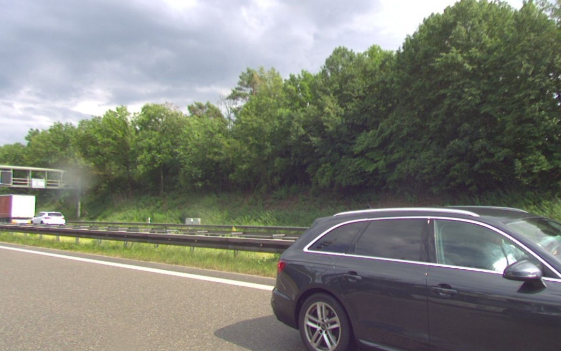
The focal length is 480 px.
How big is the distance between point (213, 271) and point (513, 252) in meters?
7.94

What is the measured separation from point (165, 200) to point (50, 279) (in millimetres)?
63331

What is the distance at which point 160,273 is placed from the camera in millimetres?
11322

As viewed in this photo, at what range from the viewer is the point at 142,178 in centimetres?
7933

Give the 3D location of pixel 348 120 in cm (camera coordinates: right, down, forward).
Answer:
(700, -547, 4920)

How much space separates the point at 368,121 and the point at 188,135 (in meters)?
28.7

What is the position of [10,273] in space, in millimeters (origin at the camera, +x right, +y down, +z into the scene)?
(-6268, 2236, 11892)

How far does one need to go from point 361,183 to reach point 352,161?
81.9 inches

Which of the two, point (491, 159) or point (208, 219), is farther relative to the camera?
point (208, 219)

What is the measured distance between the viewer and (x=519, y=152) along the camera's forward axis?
33.7 m

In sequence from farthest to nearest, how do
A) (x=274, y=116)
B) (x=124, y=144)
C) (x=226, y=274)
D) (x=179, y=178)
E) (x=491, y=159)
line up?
(x=124, y=144) > (x=179, y=178) > (x=274, y=116) > (x=491, y=159) > (x=226, y=274)

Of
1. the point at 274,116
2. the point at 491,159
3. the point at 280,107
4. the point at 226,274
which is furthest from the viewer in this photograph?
the point at 280,107

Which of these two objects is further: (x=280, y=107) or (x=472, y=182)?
(x=280, y=107)

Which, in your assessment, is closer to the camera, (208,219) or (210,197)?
(208,219)

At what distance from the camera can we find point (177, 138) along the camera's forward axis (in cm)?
7132

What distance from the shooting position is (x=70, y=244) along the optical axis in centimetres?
2005

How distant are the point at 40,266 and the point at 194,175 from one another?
48.0m

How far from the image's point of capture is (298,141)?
156 feet

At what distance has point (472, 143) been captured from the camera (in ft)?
114

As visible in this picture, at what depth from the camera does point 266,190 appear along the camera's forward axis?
5532 centimetres

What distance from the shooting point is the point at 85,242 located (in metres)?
21.3

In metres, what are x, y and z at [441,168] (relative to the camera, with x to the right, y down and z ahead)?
(12.31, -0.52, 35.91)

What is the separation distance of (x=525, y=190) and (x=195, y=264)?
28406mm
